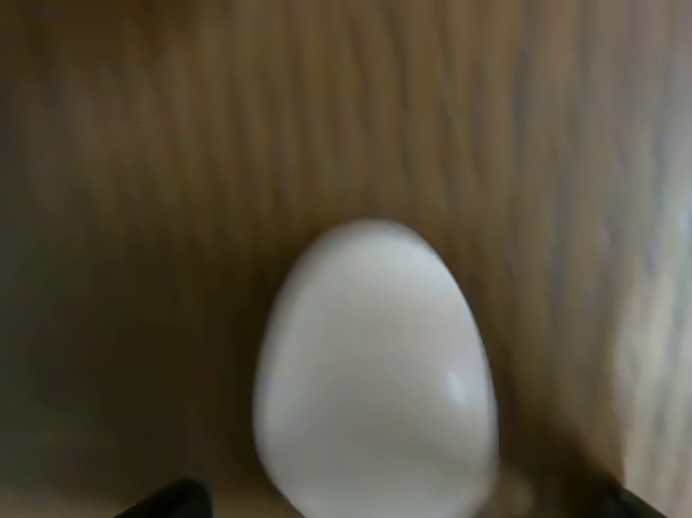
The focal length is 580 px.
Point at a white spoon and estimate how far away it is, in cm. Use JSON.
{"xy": [376, 393], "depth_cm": 8.3}
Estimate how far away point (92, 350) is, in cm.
9.0
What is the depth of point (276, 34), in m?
0.069
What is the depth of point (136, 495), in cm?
10.2
